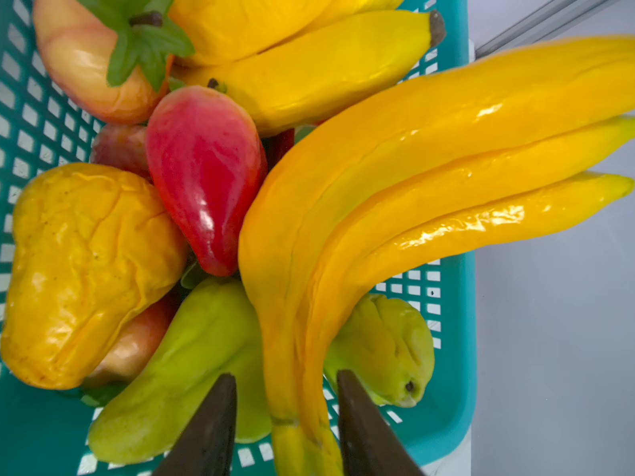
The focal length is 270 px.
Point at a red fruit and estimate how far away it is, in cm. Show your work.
Pixel: (207, 163)
Endpoints: (173, 91), (240, 228)
Size in the image = √((240 - 173)² + (228 - 91)²) = 153 px
Physical size ≈ 5.8 cm
Distance from the camera = focal length × physical size / size in the image = 270 × 5.8 / 153 = 10.2 cm
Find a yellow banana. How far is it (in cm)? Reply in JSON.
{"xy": [300, 82], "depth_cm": 12.7}
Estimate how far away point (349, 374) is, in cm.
8.7
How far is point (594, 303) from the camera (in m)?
0.297
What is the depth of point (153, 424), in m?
0.100
